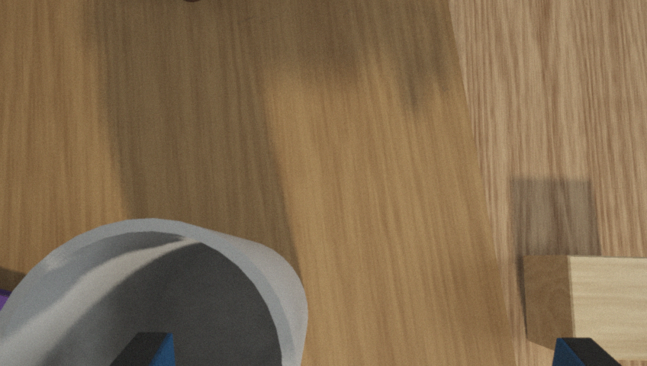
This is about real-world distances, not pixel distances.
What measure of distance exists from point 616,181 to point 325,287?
0.491 feet

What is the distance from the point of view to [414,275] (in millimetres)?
200

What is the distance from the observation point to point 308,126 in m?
0.212

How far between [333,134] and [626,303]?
0.453 feet

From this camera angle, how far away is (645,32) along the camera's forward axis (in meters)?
0.223

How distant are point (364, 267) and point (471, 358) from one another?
63 mm

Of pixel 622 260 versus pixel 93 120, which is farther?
pixel 93 120

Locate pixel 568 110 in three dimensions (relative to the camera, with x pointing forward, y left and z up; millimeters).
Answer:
(216, -122, 36)

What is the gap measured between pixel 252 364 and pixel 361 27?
0.559 feet

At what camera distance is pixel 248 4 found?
0.223 metres

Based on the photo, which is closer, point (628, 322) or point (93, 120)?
point (628, 322)

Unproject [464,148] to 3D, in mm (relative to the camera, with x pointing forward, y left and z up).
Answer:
(211, -69, 17)

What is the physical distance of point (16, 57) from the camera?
217 mm

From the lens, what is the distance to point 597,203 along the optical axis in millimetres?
208

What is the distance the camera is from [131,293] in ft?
0.517

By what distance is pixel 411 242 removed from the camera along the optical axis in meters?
0.203
